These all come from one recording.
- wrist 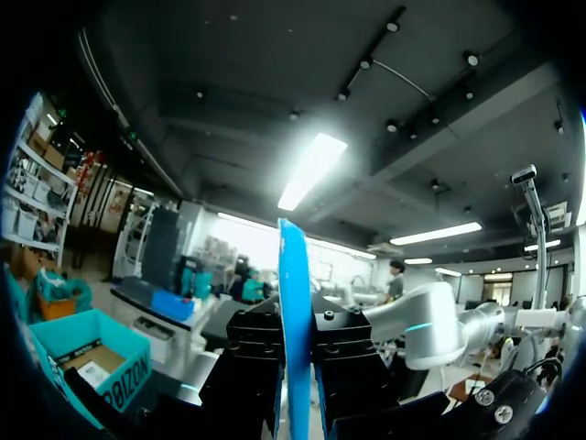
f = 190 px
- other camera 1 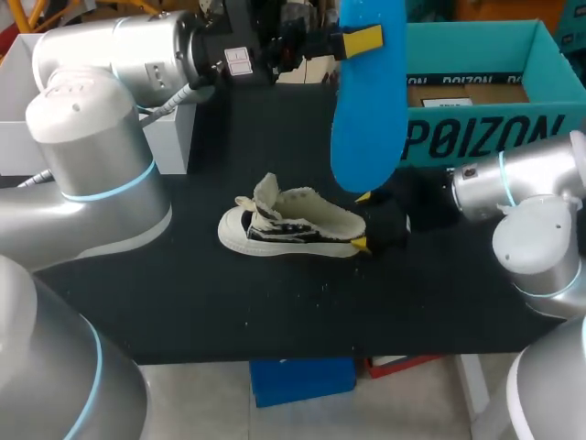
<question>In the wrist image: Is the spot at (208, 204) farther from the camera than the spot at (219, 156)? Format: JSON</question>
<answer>{"answer": true}</answer>
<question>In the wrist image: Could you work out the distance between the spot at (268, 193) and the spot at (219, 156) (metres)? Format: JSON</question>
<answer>{"answer_m": 1.51}</answer>
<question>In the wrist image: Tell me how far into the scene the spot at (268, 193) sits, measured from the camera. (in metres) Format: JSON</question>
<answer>{"answer_m": 4.52}</answer>
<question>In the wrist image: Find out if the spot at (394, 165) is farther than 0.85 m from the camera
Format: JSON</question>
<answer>{"answer": true}</answer>
